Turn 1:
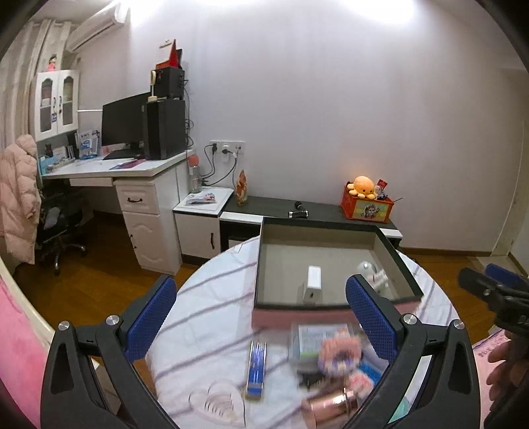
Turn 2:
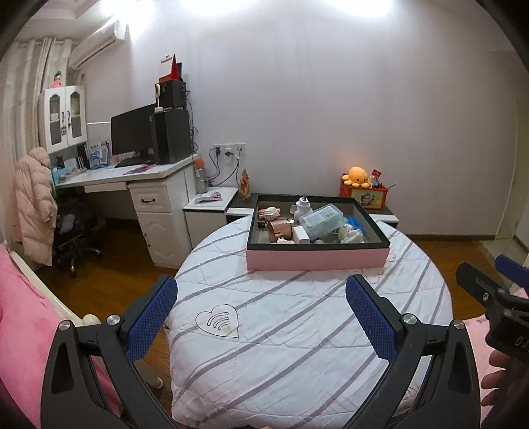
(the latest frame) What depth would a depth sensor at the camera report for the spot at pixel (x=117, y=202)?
Close to 1887 millimeters.
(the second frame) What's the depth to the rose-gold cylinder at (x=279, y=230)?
434 millimeters from the camera.
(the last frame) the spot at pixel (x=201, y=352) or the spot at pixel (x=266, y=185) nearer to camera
It looks like the spot at pixel (x=201, y=352) is nearer.
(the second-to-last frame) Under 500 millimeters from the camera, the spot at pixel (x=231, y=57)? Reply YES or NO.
NO
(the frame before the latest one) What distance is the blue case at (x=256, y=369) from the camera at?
Somewhere near 197 millimeters.
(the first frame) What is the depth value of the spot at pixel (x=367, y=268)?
320 millimeters from the camera.
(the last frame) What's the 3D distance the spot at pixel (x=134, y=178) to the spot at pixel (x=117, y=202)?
Looks like 1152 millimeters.
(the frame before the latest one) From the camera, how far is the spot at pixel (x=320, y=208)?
I'd estimate 1363 millimeters.
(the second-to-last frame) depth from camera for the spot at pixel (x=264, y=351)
It's 225 millimeters away.
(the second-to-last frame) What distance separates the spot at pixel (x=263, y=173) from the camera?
The depth is 1413 millimeters.
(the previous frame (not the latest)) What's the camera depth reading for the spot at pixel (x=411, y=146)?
Looks like 1157 millimeters.
